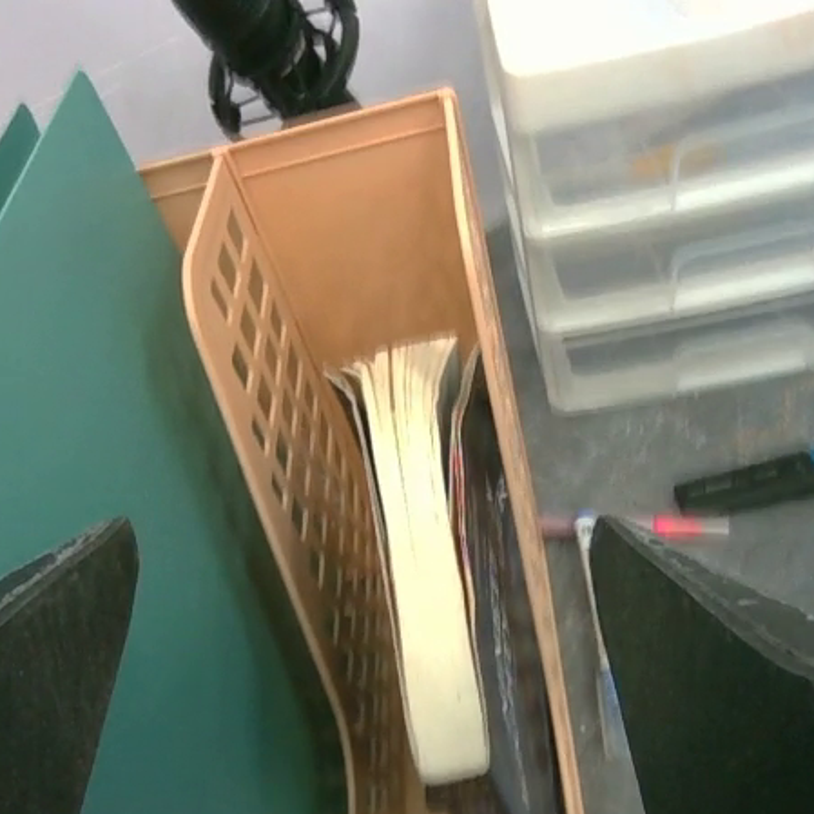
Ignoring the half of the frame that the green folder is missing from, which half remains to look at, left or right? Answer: left
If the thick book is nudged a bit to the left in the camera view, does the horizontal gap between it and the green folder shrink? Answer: yes
